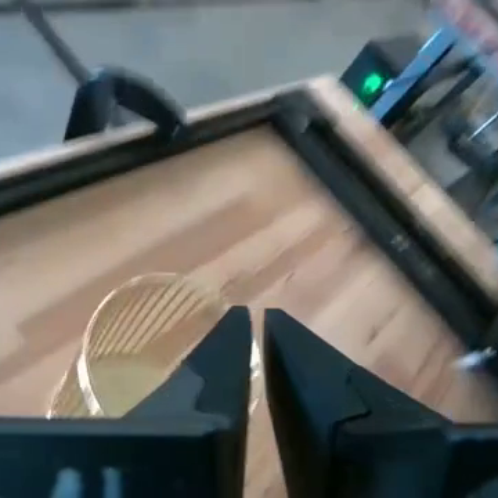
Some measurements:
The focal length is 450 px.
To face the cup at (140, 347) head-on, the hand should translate 6 centimeters to the left and 10 centimeters down.
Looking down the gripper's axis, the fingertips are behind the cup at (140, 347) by 16 centimeters.
